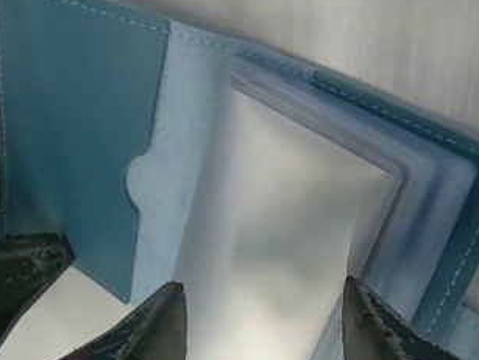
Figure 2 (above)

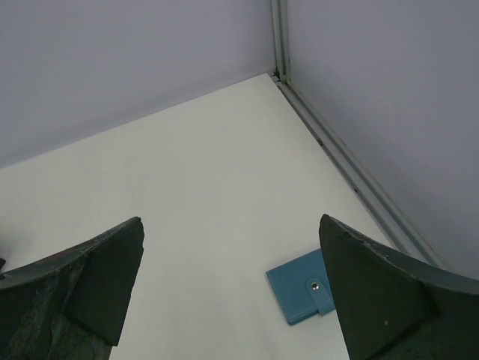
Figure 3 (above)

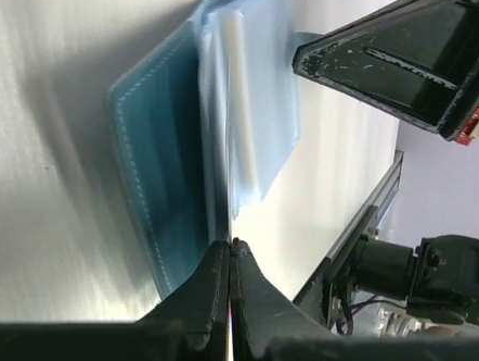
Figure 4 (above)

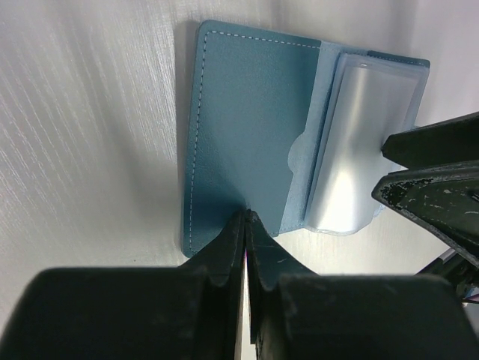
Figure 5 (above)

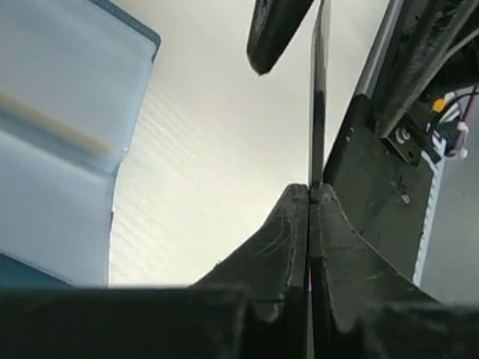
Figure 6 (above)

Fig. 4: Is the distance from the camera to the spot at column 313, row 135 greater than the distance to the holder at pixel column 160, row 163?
yes
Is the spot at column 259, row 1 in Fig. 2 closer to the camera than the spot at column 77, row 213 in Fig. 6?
yes
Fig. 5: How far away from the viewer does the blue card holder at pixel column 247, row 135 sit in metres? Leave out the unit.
0.132
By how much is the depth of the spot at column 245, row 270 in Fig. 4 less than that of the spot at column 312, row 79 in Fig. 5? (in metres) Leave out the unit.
0.028
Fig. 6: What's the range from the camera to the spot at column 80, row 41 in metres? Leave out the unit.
0.251
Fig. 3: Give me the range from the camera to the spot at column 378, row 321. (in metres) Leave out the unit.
0.089
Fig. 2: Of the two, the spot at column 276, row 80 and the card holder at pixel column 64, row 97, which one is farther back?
card holder at pixel column 64, row 97
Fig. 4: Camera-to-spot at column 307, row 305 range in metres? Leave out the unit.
0.381
